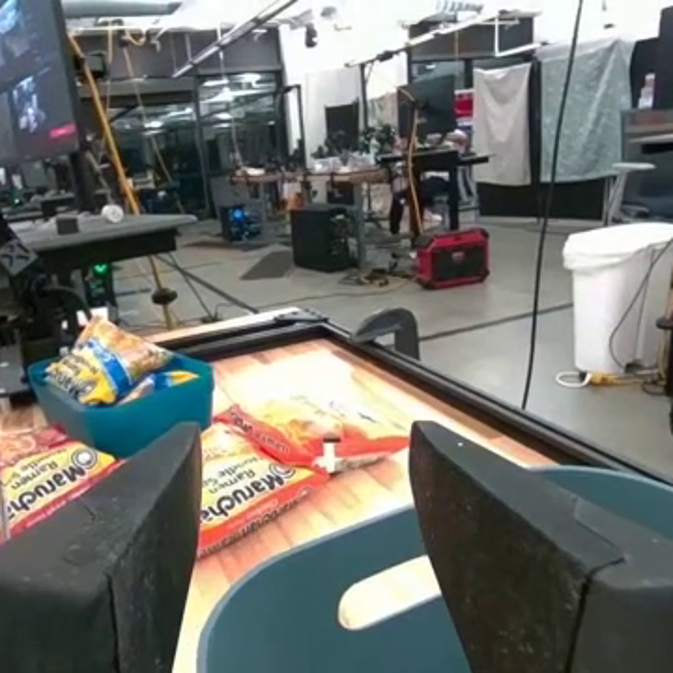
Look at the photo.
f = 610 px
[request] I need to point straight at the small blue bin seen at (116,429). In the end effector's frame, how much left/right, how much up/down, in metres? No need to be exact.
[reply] Left by 0.13 metres / down by 0.20 metres
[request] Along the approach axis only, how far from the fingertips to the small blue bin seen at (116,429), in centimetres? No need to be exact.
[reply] 36 centimetres
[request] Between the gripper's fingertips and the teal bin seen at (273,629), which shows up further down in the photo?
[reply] The teal bin seen at (273,629)
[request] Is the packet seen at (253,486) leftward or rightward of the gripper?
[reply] Left
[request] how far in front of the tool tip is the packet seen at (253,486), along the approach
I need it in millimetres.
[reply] 266 millimetres
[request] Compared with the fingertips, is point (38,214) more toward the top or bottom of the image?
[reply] Top
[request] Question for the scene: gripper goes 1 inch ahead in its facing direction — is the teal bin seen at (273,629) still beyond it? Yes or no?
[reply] Yes
